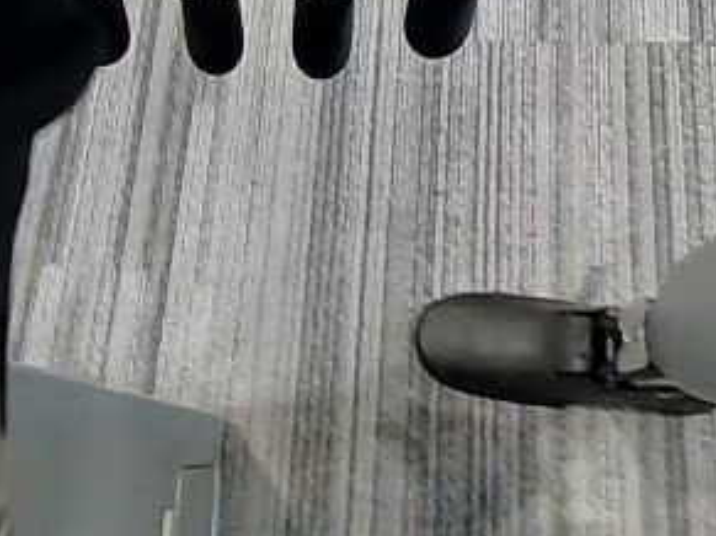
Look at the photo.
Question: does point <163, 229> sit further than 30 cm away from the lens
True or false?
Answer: true

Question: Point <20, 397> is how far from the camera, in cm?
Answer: 24 cm

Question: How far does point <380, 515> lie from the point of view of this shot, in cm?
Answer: 54 cm

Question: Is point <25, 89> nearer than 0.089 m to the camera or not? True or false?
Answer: true

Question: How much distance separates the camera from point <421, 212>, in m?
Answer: 0.59 m

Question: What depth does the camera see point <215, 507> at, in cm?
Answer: 51 cm

